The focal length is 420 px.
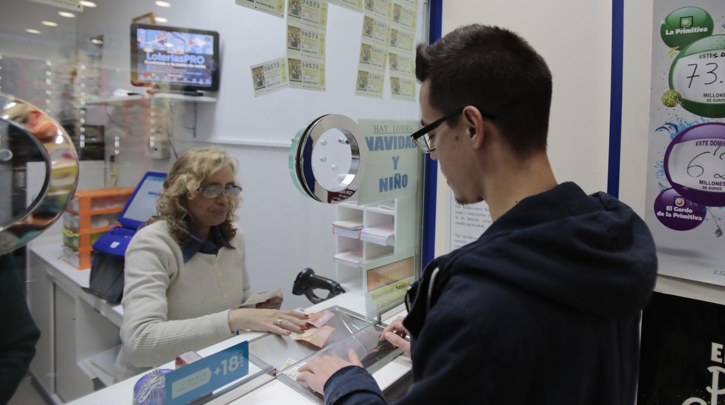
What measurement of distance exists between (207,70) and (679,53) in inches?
70.6

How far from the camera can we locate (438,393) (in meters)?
0.57

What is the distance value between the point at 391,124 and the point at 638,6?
837 millimetres

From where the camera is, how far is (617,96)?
1.34 meters

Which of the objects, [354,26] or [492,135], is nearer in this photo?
[492,135]

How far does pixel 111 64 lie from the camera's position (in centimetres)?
153

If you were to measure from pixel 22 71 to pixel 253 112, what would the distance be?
3.40 feet

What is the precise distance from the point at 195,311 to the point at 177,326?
197mm

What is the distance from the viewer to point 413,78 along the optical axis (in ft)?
5.18

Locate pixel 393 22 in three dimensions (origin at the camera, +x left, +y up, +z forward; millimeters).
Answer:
(-111, 642, 1491)

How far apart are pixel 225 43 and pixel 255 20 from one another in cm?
30

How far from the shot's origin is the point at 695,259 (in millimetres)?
1264

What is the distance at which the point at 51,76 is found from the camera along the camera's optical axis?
103 centimetres

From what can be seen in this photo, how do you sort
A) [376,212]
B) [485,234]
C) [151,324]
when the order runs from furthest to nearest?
1. [376,212]
2. [151,324]
3. [485,234]

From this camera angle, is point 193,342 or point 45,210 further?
point 193,342

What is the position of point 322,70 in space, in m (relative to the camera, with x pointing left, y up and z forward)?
(0.12, 0.40, 1.26)

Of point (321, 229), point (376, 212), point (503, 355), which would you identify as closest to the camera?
point (503, 355)

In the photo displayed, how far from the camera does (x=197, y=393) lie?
92cm

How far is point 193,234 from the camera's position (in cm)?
149

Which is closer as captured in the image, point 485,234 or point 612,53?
point 485,234

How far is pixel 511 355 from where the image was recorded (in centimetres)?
54

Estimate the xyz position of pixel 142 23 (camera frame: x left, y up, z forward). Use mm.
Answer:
(932, 758, 1767)

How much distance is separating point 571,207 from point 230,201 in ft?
4.09
